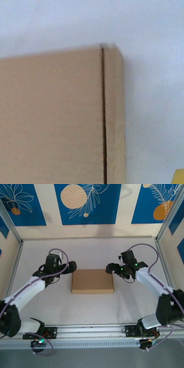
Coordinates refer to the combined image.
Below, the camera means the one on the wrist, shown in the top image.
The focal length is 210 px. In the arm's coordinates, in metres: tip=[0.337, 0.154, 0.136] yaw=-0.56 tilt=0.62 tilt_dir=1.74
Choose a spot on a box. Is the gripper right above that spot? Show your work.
Box: at (3, 140)
Spot straight below the gripper: (106, 145)
Gap right in the picture ≈ -0.096 m
Gap up in the picture ≈ -0.006 m, ignoring height (the point only appears above the landing spot because of the viewpoint)
Picture right, in the arm's axes = (cos(yaw), sin(yaw)) = (cos(-0.56), sin(-0.56)) = (0.847, -0.531)
Picture up, in the arm's axes = (-sin(yaw), cos(yaw)) = (0.531, 0.847)
Move = gap right * picture right + gap up * picture up = -0.096 * (0.847, -0.531) + (-0.006) * (0.531, 0.847) = (-0.084, 0.046) m
Target = tip + move = (0.337, 0.154) + (-0.084, 0.046) = (0.253, 0.200) m
Length of the move = sqrt((-0.084)^2 + 0.046^2) = 0.096 m
Lined up (within 0.02 m)? 0.096 >= 0.02, so no
